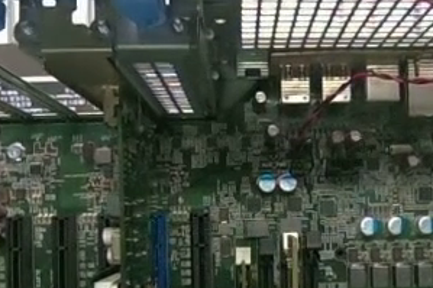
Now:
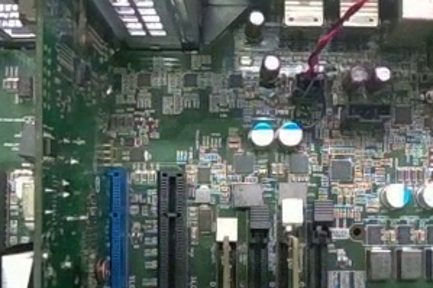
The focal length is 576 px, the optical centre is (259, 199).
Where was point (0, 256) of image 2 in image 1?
[93, 282]
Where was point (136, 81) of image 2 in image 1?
[171, 144]
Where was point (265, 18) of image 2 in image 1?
[267, 95]
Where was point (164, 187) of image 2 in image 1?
[195, 225]
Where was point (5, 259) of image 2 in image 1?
[96, 284]
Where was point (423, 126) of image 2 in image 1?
[388, 172]
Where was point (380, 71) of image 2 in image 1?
[353, 134]
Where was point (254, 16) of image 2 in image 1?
[258, 95]
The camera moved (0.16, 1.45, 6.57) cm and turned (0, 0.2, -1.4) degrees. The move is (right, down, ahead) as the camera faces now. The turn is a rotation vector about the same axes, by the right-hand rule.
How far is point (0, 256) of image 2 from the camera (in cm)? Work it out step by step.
In image 1: (93, 282)
Lens distortion: small
With the camera's turn undone = (93, 282) rotated by (0, -0.2, 1.4) degrees = (89, 278)
Parallax in x = 89 − 0 = 89 px
Pixels from centre = 89 − 259 = -170 px
Depth = (focal length × move right − pixels from centre × move ahead) / parallax = (576 × 0.16 − (-170) × 6.57) / 89 = (92.16 − (-1116.9)) / 89 = 1209.06 / 89 = 13.6 cm
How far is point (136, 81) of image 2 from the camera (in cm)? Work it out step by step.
In image 1: (171, 144)
Lens distortion: small
With the camera's turn undone = (171, 144) rotated by (0, -0.2, 1.4) degrees = (170, 142)
Parallax in y = 142 − 81 = 61 px
Pixels from centre = 142 − 199 = -57 px
Depth = (focal length × move down − pixels from centre × move ahead) / parallax = (576 × 1.45 − (-57) × 6.57) / 61 = (835.2 − (-374.49)) / 61 = 1209.69 / 61 = 19.8 cm
